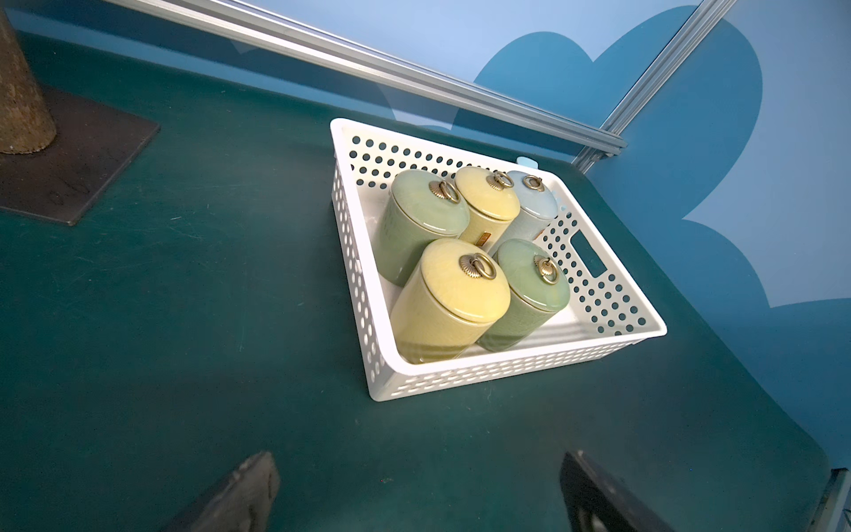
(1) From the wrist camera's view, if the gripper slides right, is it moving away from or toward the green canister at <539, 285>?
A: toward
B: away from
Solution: A: toward
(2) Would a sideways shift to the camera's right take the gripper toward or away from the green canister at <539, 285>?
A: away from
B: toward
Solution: B: toward
